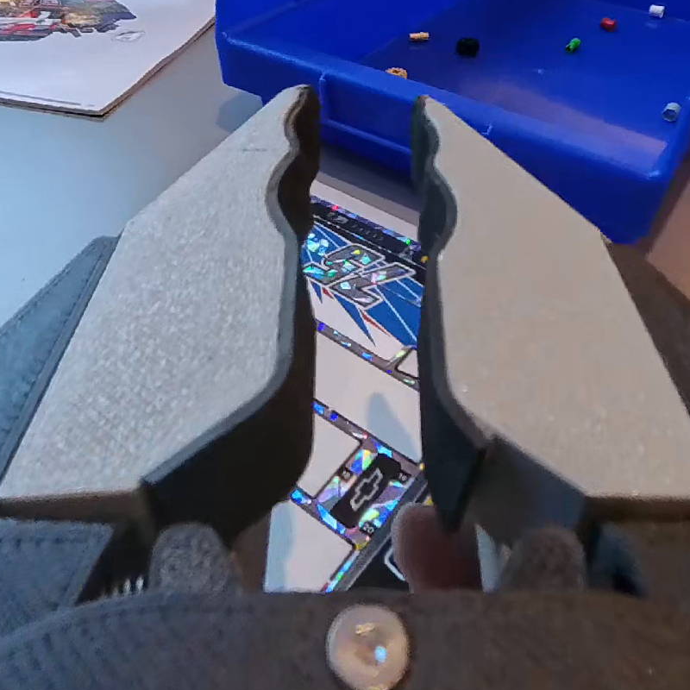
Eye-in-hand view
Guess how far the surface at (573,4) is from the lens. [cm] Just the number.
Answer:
43.6
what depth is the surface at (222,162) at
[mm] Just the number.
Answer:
107
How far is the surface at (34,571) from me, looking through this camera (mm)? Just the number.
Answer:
65
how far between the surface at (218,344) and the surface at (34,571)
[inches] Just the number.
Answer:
1.1
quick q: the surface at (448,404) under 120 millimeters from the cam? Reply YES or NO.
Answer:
YES.
